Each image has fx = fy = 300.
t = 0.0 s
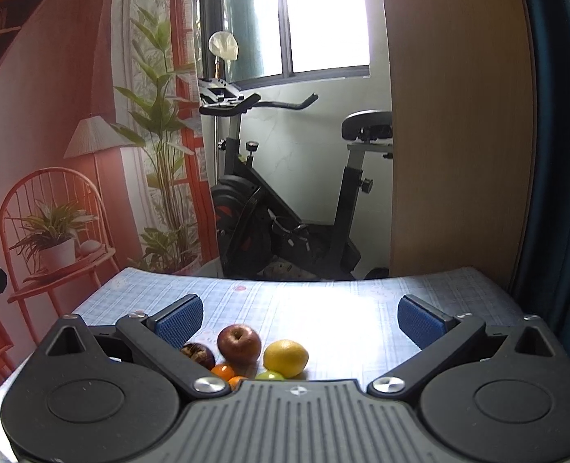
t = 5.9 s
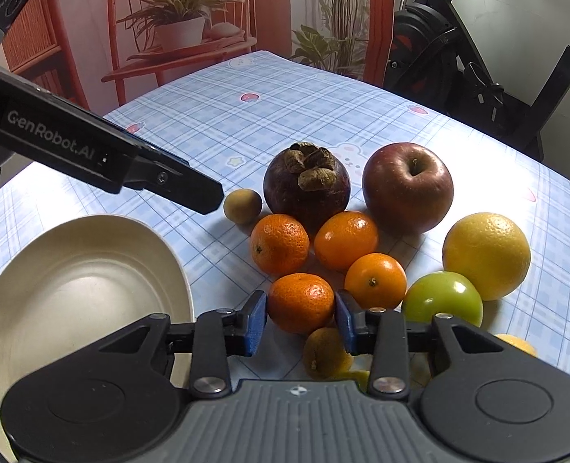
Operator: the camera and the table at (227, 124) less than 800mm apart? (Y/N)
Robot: Y
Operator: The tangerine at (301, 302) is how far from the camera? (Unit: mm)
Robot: 131mm
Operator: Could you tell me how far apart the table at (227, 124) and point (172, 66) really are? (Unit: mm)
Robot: 600mm
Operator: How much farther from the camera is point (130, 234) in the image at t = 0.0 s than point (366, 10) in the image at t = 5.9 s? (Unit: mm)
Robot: 258mm
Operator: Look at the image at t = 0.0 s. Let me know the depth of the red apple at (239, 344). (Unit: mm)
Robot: 411mm
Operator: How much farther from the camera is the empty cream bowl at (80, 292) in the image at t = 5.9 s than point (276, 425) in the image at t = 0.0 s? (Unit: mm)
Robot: 139mm
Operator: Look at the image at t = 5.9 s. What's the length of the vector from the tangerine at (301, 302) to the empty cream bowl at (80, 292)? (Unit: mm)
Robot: 169mm
